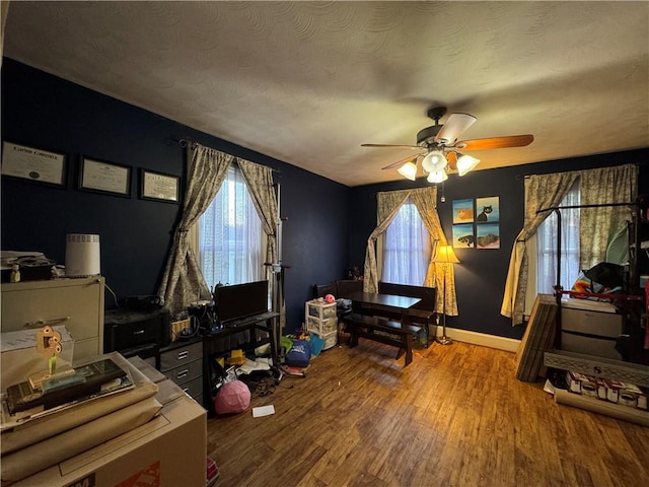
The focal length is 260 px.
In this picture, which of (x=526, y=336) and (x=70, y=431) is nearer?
(x=70, y=431)

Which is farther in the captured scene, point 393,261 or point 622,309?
point 393,261

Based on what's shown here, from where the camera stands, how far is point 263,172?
3.26 m

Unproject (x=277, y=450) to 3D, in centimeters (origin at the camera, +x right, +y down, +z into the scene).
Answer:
(-34, 147, 188)

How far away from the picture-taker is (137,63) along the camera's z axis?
169 centimetres

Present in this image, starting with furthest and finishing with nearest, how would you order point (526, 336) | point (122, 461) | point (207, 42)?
point (526, 336)
point (207, 42)
point (122, 461)

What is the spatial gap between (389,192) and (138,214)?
3694 millimetres

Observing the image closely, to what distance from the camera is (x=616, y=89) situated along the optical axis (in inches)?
74.5

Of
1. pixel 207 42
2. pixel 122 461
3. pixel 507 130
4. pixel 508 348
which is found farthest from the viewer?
pixel 508 348

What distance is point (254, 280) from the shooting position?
326 centimetres

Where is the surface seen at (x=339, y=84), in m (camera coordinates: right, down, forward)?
(0.10, -1.12, 1.86)

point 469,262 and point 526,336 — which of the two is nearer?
point 526,336

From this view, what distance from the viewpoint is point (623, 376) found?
2.32m

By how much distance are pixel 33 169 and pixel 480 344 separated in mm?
5167

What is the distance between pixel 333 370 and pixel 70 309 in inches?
98.5

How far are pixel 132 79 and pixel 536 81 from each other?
2809mm

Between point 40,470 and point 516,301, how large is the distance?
449cm

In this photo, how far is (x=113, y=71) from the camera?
1782 millimetres

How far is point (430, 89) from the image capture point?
1.91m

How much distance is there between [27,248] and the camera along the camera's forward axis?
1760 mm

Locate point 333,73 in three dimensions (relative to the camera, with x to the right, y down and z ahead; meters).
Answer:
(0.06, -1.12, 1.74)

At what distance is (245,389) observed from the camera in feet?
7.70

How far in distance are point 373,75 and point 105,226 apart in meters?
2.30
